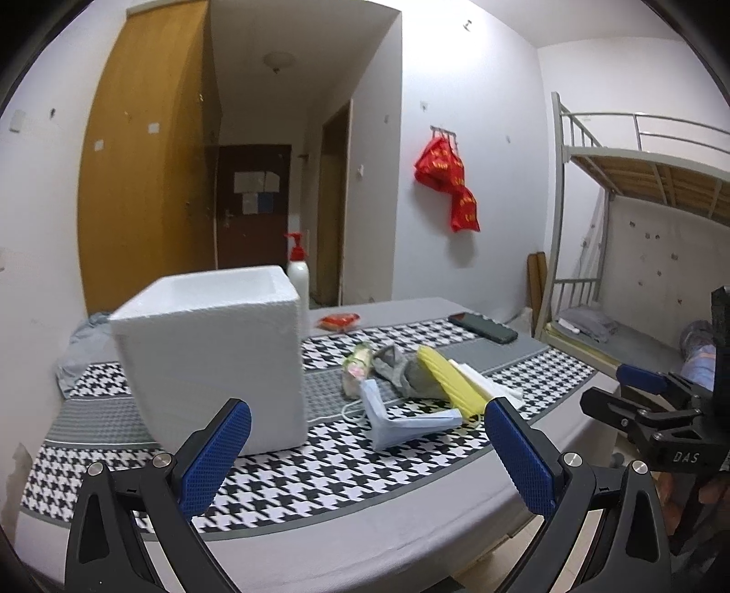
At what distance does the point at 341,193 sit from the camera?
96.75 inches

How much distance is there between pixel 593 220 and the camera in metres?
1.655

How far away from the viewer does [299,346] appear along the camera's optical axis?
0.234 m

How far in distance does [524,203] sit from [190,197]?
2675 mm

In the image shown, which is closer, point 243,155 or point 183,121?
point 183,121

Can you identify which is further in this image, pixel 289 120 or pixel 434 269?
pixel 289 120

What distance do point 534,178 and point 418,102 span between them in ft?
4.190

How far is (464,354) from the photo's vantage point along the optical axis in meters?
0.496

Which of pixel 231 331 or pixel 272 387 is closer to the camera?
pixel 231 331

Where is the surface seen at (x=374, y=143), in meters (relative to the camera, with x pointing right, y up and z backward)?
(0.051, 1.170, -1.628)

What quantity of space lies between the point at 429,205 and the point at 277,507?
167.5 centimetres

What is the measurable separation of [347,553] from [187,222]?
7.214 feet

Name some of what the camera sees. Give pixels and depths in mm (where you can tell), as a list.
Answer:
- yellow foam net (452,381)
- grey cloth (402,370)
- light blue folded mask (406,422): 258 mm
- white foam box (215,365): 207 mm

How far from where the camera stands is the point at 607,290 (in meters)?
1.632

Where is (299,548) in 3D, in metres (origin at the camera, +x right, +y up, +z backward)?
(-0.054, -0.181, -0.161)

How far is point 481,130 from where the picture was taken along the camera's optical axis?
5.046 feet

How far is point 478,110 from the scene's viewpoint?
57.86 inches

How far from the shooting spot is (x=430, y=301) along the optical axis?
80.9 cm
